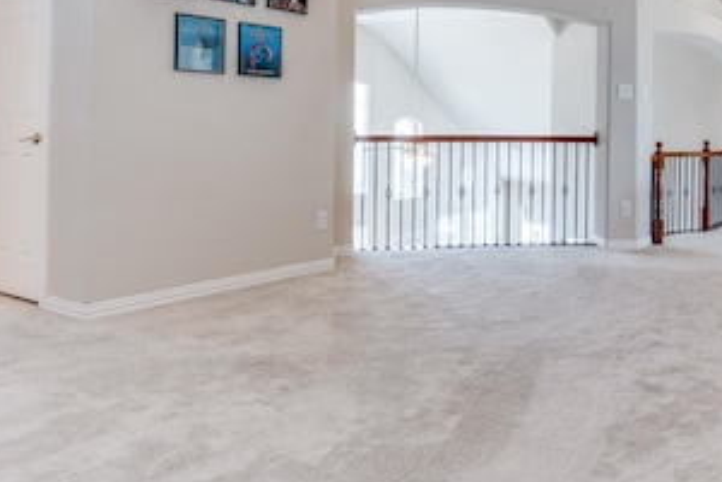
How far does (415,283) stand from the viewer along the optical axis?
5.03 meters

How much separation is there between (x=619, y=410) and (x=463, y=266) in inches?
115

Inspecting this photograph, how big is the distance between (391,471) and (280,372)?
107 cm

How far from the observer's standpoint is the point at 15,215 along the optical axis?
4.83 meters

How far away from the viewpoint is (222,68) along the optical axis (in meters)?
4.73

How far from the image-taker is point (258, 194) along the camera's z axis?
5.08 metres

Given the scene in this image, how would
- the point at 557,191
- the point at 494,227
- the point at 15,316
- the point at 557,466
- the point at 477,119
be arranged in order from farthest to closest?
the point at 477,119, the point at 494,227, the point at 557,191, the point at 15,316, the point at 557,466

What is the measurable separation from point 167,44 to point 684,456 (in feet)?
11.6

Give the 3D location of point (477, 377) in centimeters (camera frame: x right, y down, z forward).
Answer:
(49, 55, 314)

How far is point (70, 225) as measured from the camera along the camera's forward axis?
442 cm

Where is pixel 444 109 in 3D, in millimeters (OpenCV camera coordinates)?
(1272, -2004, 11200)

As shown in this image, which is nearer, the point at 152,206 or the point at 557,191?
the point at 152,206

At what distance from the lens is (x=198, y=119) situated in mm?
4698

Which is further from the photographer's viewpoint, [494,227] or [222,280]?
[494,227]

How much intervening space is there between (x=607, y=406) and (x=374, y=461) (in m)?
0.91

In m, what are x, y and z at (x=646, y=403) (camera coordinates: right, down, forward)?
(1.07, 0.61, 2.75)

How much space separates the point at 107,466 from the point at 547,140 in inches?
185

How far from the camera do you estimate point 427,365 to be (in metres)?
3.33

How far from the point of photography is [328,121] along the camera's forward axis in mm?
5403

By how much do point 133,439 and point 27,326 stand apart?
5.85 feet

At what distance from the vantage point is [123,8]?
4275 millimetres

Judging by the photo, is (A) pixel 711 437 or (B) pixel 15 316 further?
(B) pixel 15 316

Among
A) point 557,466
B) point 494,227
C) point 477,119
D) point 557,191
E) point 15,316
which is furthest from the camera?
point 477,119
